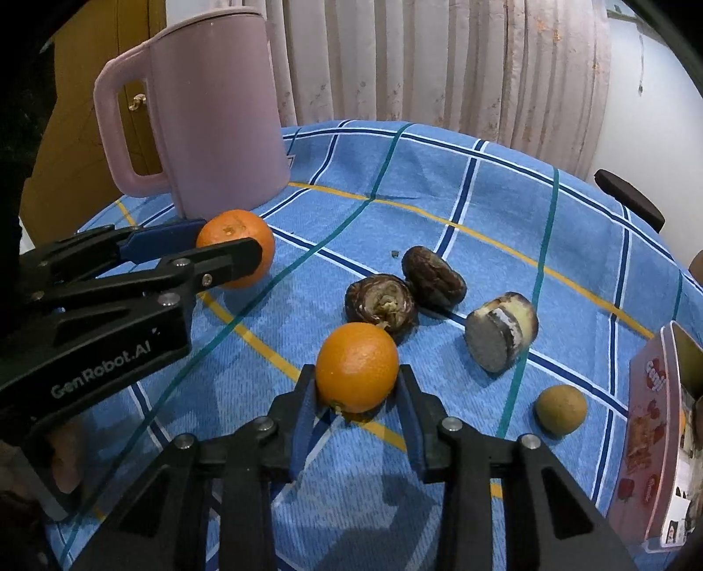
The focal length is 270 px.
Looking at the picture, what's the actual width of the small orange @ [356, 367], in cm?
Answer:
The small orange @ [356, 367]: about 3.4 cm.
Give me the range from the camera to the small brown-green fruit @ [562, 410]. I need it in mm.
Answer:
Around 92 mm.
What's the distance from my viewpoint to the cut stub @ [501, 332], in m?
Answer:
Around 0.109 m.
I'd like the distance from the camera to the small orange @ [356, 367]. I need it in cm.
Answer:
Maybe 10.0 cm.
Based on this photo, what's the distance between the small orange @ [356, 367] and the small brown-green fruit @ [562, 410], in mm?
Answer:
Around 101 mm, point to point.
